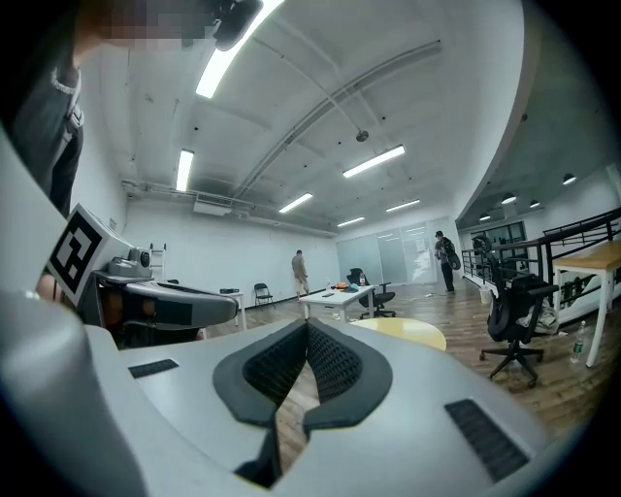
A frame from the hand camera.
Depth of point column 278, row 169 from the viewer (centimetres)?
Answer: ~347.7 cm
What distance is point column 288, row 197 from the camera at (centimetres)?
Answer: ~502.1 cm
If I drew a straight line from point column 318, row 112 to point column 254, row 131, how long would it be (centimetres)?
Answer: ~113.3 cm
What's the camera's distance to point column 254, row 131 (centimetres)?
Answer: ~209.1 cm
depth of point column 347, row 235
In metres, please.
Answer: ~7.024 m
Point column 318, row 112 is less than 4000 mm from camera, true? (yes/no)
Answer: yes
